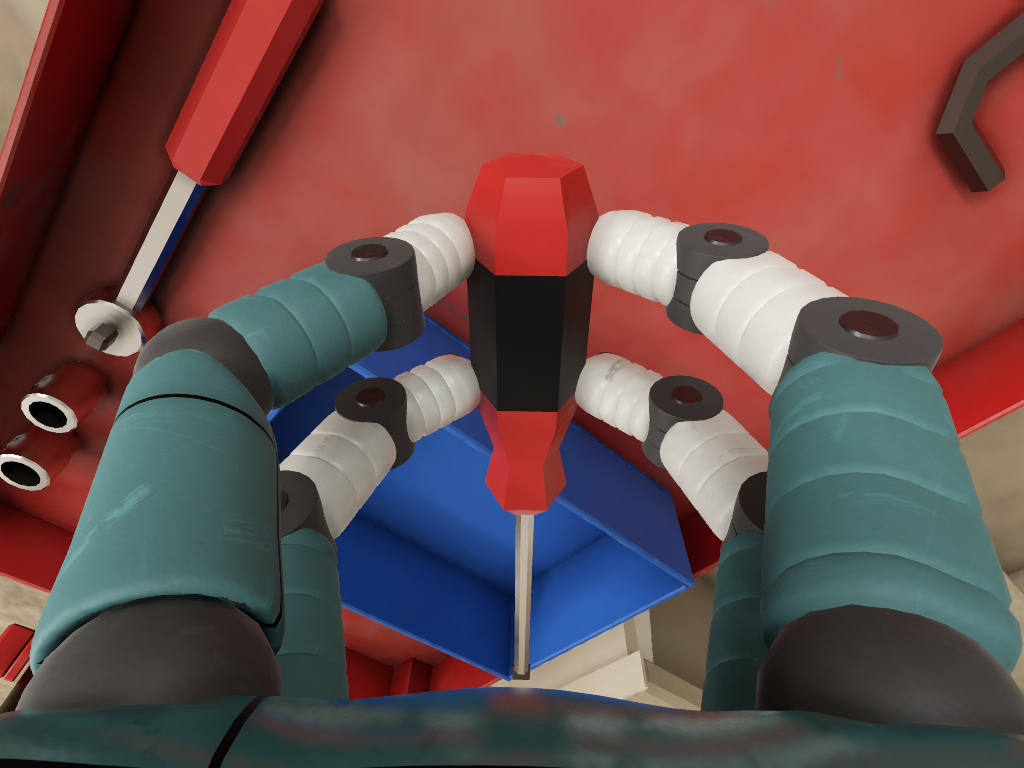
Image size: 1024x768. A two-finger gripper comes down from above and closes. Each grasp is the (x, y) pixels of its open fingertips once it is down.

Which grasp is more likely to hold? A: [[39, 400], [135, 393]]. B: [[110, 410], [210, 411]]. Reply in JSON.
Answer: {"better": "A", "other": "finger_hits_object"}

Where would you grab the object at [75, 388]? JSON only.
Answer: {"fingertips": [[34, 356], [119, 412]]}

